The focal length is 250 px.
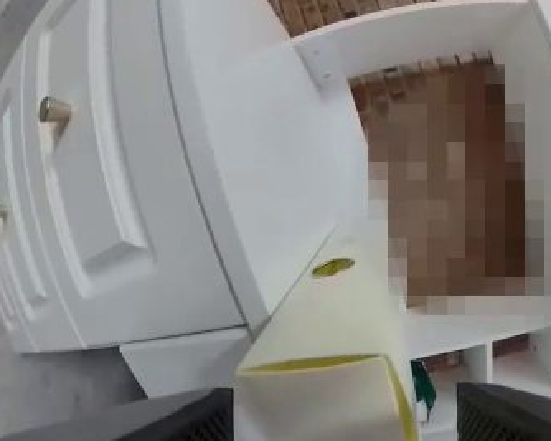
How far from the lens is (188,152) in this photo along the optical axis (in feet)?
0.545

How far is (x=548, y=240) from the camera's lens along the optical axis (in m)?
0.407

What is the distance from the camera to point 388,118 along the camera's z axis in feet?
2.304

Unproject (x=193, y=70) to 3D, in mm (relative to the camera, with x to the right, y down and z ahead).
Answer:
(-58, -100, 163)

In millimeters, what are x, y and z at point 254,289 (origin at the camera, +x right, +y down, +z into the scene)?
(-14, 45, 163)

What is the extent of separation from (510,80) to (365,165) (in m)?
0.479

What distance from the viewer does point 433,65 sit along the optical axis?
2.047 feet

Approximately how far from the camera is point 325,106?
0.684m

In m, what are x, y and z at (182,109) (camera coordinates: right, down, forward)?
(-0.062, -0.072, 0.165)

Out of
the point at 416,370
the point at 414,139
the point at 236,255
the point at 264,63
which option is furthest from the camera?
the point at 414,139

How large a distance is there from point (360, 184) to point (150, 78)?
0.598 metres

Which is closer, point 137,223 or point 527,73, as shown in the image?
point 137,223

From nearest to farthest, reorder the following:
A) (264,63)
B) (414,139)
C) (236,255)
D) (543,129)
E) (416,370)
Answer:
(236,255) → (264,63) → (543,129) → (416,370) → (414,139)

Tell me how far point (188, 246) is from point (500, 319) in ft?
2.247

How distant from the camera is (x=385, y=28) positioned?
437mm

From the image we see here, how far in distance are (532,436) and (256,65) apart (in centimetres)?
34.9

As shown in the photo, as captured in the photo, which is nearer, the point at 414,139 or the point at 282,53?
the point at 282,53

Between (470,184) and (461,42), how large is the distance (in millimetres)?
409

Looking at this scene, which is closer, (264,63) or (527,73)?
(264,63)

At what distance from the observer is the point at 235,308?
16.6 cm

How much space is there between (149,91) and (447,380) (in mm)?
967

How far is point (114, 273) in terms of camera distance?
199 millimetres

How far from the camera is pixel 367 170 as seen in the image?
665 millimetres
